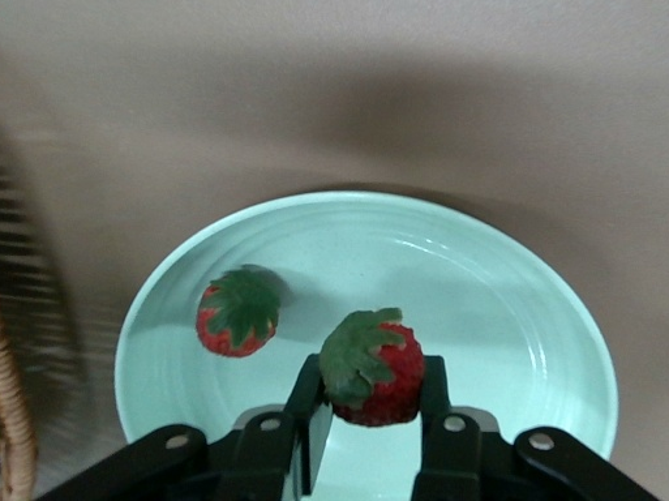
Input: From this photo, how wide is the strawberry seen at 371,356?
1: 2.9 cm
2: 5.6 cm
Output: 1
Input: The pale mint-green plate or the strawberry seen at 371,356, which one's closer?
1: the strawberry
2: the pale mint-green plate
Output: 1
Input: How far apart, point to point, are the strawberry seen at 371,356 and the pale mint-green plate seen at 515,337?
1: 8.7 cm
2: 6.1 cm
Output: 1
